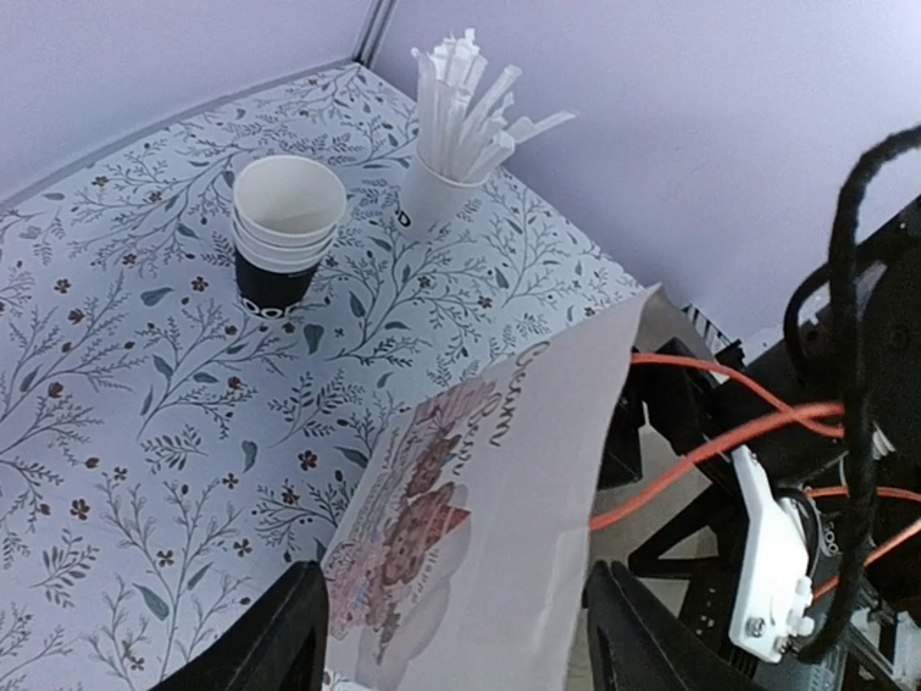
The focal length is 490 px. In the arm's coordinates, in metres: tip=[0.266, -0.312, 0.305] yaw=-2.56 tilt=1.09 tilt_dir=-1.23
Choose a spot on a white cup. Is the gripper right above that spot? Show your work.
White cup: pixel (289, 197)
Where the gripper would land: (293, 609)
Gap right in the picture ≈ -0.066 m
Gap up in the picture ≈ 0.292 m
Picture right, in the arm's axes = (cos(yaw), sin(yaw)) = (cos(-2.56), sin(-2.56)) = (-0.836, -0.549)
Picture up, in the arm's axes = (-sin(yaw), cos(yaw)) = (0.549, -0.836)
Move = gap right × picture right + gap up × picture up = -0.066 × (-0.836, -0.549) + 0.292 × (0.549, -0.836) = (0.215, -0.208) m
Goal = tip + move = (0.266, -0.312) + (0.215, -0.208) = (0.481, -0.520) m
Distance to move = √(0.215² + (-0.208)²) = 0.299 m
Lined up (within 0.02 m)? 0.299 ≥ 0.02, so no
